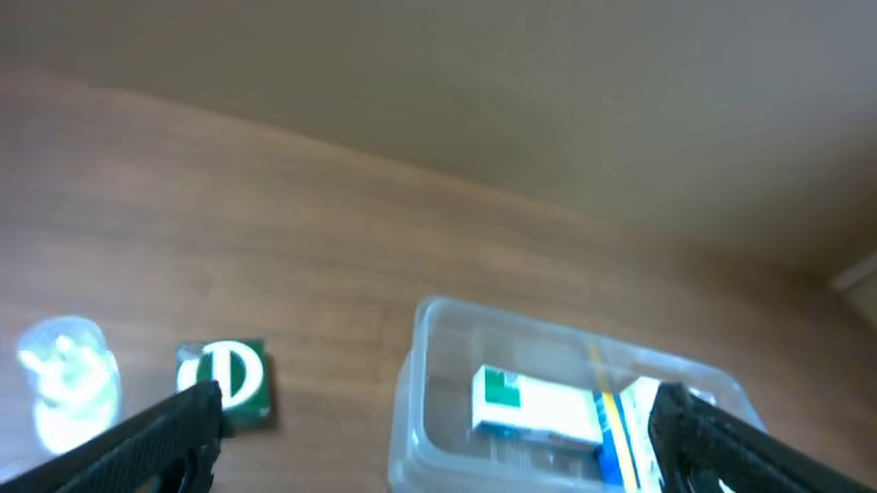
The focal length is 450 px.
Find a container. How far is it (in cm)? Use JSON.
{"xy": [448, 458], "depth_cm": 27.0}
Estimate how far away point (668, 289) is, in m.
0.656
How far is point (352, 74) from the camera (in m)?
0.550
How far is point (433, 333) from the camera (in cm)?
36.4
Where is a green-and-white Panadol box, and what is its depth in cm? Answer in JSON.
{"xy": [530, 410], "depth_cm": 39.0}
